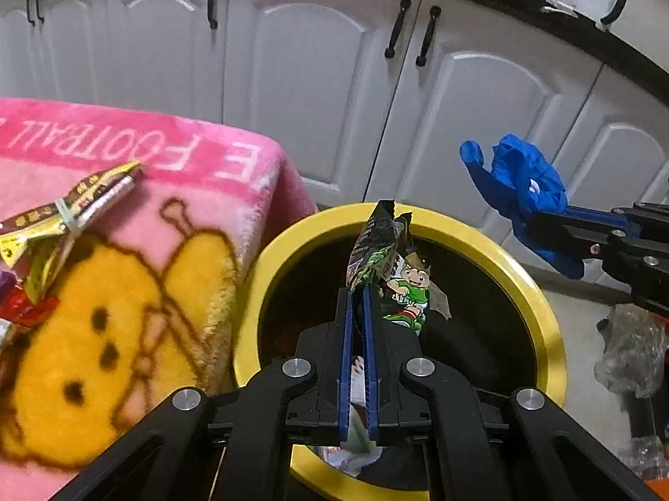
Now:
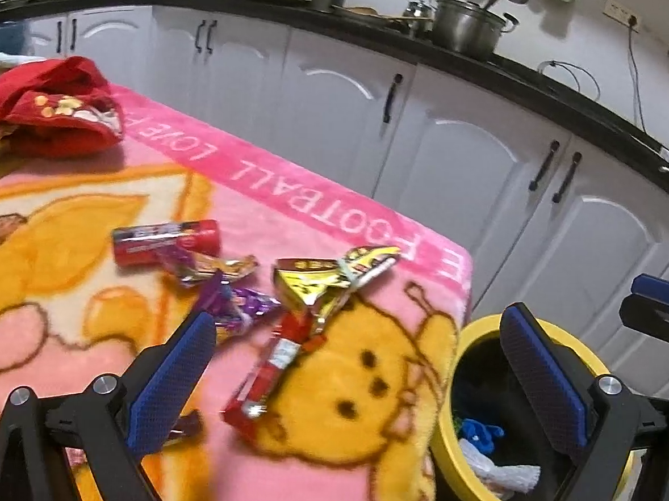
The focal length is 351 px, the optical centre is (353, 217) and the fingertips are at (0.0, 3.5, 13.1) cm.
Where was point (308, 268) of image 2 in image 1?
[28, 223]
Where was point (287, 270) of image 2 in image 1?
[6, 234]
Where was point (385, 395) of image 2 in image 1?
[116, 367]
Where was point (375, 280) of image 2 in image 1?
[118, 210]
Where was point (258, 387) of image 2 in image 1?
out of view
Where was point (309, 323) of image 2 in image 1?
[24, 290]
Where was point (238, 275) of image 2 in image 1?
out of view
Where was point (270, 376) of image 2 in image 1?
out of view
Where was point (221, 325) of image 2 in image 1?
out of view
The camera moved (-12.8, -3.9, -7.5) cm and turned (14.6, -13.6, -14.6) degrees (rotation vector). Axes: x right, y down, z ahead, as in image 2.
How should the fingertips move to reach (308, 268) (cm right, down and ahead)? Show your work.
In image 1: (28, 223)
Lens distortion: too large to triangulate
Estimated depth ≈ 26.2 cm
Right of the camera = (x - centre x) · depth / focal length = (308 - 353) · 26.2 / 351 = -3.4 cm
Down from the camera = (y - centre y) · depth / focal length = (268 - 217) · 26.2 / 351 = 3.8 cm
From the fingertips = (right, down, depth) - fingertips = (-3.4, 3.8, 26.2) - (0.0, 3.5, 13.1) = (-3.4, 0.3, 13.1) cm
Between the fingers? no
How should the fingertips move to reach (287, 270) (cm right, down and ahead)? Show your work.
In image 1: (6, 234)
Lens distortion: too large to triangulate
Estimated depth ≈ 25.2 cm
Right of the camera ≈ -4.9 cm
Down from the camera ≈ 3.9 cm
From the fingertips = (right, down, depth) - fingertips = (-4.9, 3.9, 25.2) - (0.0, 3.5, 13.1) = (-4.9, 0.4, 12.1) cm
Between the fingers? no
